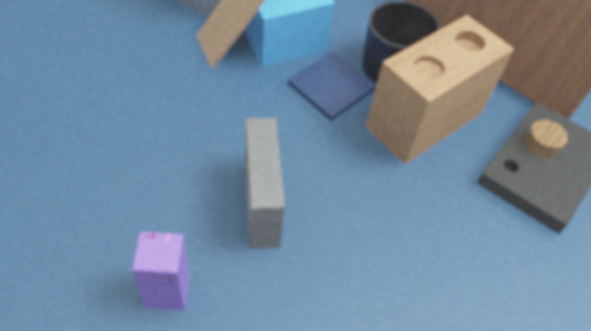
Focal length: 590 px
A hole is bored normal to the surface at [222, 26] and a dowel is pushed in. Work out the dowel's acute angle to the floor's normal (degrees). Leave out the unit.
54
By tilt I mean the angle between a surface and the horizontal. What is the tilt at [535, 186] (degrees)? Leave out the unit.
0
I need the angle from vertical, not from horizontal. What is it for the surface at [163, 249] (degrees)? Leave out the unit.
90
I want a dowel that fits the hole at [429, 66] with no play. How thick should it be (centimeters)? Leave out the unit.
2
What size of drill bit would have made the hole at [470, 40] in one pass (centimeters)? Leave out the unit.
2
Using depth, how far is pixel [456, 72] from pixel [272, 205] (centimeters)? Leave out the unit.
16
